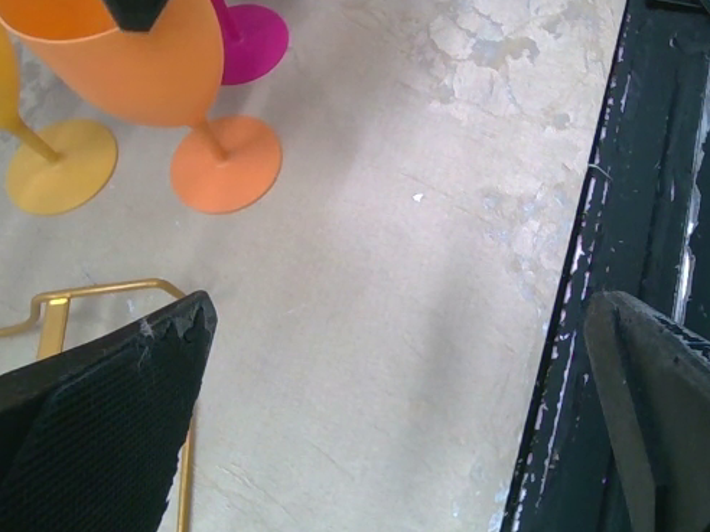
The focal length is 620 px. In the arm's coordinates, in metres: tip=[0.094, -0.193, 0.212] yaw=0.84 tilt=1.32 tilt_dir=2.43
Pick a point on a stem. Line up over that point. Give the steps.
Stem: pixel (20, 130)
Spot straight below the gripper: (455, 428)
Error right in the picture ≈ -0.257 m
Error up in the picture ≈ 0.161 m
Picture right, in the arm's axes = (cos(yaw), sin(yaw)) = (cos(0.84), sin(0.84)) = (0.667, 0.745)
Picture up, in the arm's axes = (-sin(yaw), cos(yaw)) = (-0.745, 0.667)
Move = error right * picture right + error up * picture up = -0.257 * (0.667, 0.745) + 0.161 * (-0.745, 0.667) = (-0.291, -0.084) m
Target = tip + move = (0.094, -0.193) + (-0.291, -0.084) = (-0.197, -0.277) m
Distance to move = sqrt((-0.291)^2 + (-0.084)^2) = 0.303 m
Already lined up (within 0.02 m)? 0.303 >= 0.02, so no
